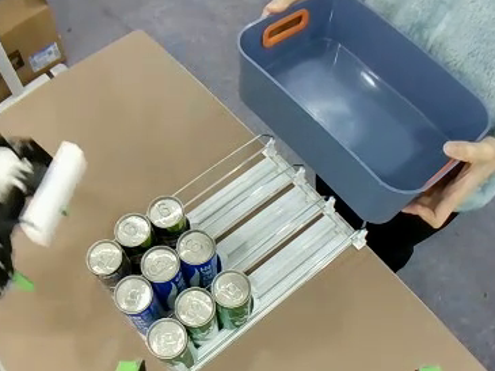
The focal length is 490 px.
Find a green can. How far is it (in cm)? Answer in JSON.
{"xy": [232, 287], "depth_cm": 62.1}
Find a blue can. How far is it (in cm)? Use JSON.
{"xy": [195, 248], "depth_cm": 63.9}
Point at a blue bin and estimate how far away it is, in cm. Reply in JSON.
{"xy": [343, 87], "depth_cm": 67.3}
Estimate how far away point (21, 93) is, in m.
1.866
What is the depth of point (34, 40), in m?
1.808
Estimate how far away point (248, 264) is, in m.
0.779
